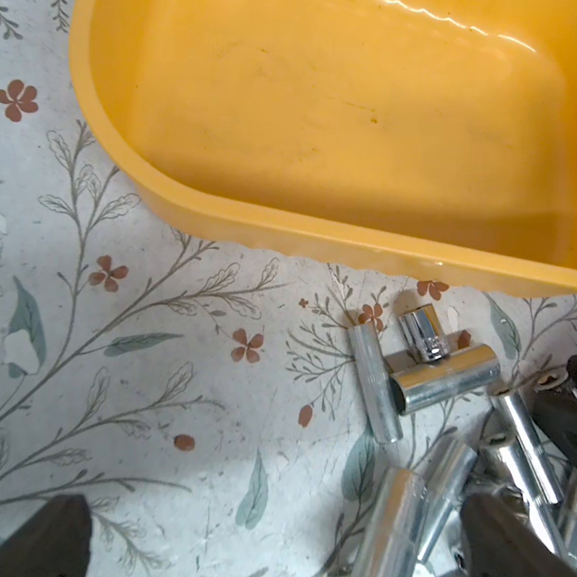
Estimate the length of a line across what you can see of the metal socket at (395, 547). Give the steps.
Actual span ≈ 1.9 cm
Edges: (364, 538), (415, 553)
Span in the image = √((415 − 364)² + (553 − 538)²) = 53 px
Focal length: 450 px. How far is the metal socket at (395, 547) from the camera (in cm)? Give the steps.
Depth = focal length × actual span ÷ span in the image = 450 × 1.9 ÷ 53 = 16.1 cm
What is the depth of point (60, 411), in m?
0.166
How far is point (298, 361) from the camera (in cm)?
18.9
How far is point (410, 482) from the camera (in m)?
0.172
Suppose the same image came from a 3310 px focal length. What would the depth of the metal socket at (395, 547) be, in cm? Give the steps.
Depth = focal length × actual span ÷ span in the image = 3310 × 1.9 ÷ 53 = 118.7 cm
